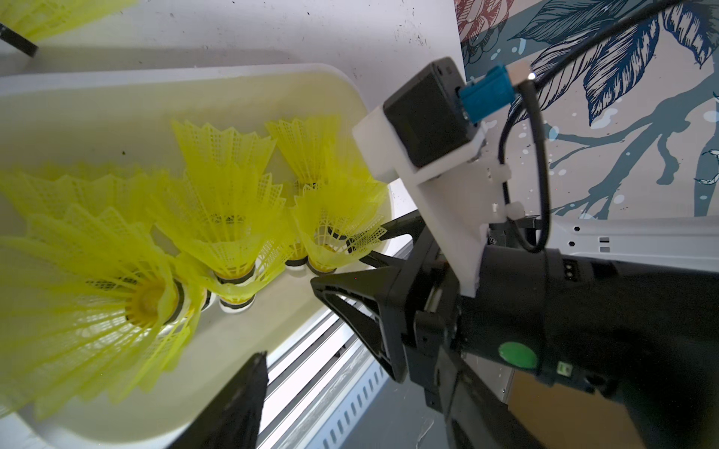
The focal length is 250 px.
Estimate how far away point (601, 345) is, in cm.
10.3
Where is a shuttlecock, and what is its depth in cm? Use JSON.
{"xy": [101, 306], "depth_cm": 12.0}
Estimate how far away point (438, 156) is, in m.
0.10
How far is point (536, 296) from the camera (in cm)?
11.7
